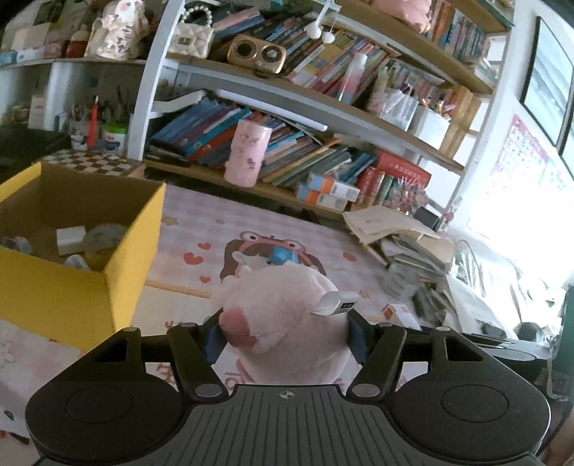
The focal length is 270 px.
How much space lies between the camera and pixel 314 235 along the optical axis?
0.66 meters

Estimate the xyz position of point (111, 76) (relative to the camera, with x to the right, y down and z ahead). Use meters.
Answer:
(-0.640, -0.613, 0.658)

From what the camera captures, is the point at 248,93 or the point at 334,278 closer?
the point at 334,278

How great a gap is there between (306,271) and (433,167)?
106.3cm

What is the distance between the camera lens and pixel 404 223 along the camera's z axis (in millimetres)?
639

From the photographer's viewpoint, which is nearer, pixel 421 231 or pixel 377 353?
pixel 377 353

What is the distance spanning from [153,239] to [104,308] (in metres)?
0.18

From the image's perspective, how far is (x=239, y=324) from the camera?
0.11m

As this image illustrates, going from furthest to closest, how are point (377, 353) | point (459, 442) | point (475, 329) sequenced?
point (475, 329), point (377, 353), point (459, 442)

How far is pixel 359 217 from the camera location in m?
0.70

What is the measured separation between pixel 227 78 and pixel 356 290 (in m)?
0.64

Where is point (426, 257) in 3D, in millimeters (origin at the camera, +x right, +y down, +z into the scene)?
(339, 26, 601)

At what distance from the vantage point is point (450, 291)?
50.8cm

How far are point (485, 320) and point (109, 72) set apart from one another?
1348 mm

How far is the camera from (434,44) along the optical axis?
0.50 m

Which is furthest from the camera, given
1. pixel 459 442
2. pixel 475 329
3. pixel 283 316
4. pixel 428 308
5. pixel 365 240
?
pixel 365 240

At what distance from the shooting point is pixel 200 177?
654 millimetres

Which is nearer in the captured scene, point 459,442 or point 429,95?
point 459,442

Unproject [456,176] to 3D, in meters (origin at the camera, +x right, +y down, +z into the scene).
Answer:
(0.737, -0.311, 0.985)

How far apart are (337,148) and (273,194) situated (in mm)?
229

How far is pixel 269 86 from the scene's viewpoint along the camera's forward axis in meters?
0.65

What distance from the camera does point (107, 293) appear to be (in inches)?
6.88

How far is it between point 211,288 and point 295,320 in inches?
11.02
